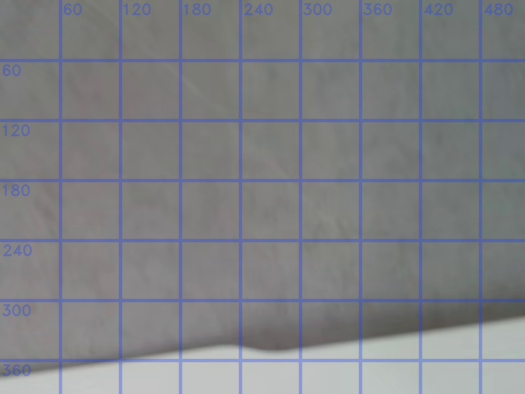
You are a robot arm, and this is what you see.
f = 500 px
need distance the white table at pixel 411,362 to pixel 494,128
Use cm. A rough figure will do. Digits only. 23
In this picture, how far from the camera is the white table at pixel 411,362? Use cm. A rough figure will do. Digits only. 44
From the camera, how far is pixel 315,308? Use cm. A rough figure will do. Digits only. 49
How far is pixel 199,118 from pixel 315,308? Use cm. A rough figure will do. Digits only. 22
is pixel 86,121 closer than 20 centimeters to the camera no
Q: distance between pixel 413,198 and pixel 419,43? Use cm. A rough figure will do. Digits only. 14
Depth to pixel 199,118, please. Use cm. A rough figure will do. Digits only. 43
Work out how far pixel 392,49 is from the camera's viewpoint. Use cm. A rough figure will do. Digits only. 44
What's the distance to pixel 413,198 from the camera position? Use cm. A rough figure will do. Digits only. 48
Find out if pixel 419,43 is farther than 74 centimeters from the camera no
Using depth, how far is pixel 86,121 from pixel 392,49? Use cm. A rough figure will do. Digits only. 27
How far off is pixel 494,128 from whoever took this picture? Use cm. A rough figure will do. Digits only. 47
